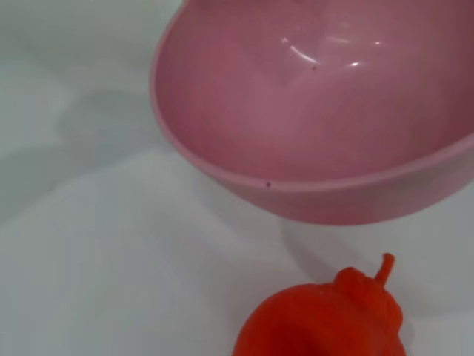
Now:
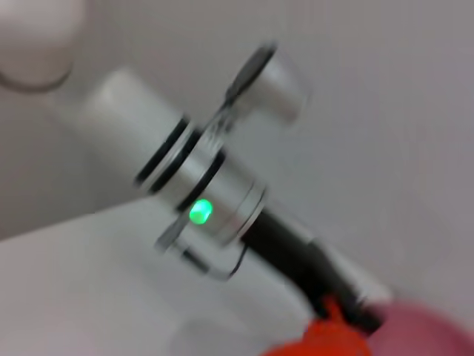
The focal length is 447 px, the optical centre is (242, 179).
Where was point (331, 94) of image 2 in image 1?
out of view
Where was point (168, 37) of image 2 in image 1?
out of view
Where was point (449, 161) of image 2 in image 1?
out of view
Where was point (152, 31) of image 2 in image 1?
out of view
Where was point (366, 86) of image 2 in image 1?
out of view
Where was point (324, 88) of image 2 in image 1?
out of view
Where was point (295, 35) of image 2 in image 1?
out of view
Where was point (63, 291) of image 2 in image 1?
out of view
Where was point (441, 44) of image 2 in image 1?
out of view
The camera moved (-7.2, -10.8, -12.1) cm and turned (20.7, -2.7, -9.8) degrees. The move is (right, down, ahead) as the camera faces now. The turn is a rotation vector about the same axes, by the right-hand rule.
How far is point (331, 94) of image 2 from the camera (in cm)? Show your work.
Same point in image 1: out of view, so can't triangulate
Estimated depth ~ 66.7 cm
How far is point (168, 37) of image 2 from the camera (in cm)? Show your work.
Same point in image 1: out of view, so can't triangulate
Estimated depth ~ 84.5 cm
